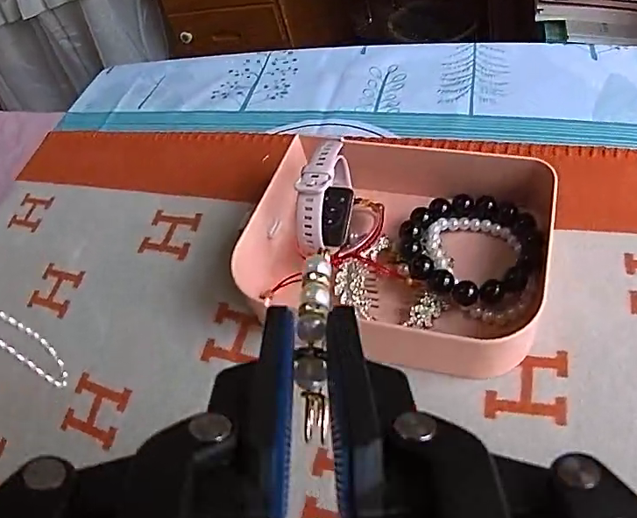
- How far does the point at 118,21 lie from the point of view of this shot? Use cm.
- Around 126.5 cm
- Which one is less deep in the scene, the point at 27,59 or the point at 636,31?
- The point at 636,31
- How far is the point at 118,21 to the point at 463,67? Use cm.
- Around 115.2 cm
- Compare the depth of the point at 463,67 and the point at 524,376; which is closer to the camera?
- The point at 524,376
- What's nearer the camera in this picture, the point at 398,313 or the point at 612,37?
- The point at 398,313
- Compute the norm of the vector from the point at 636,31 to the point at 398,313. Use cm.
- Around 69.3 cm
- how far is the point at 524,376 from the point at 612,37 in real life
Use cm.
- Around 68.2 cm
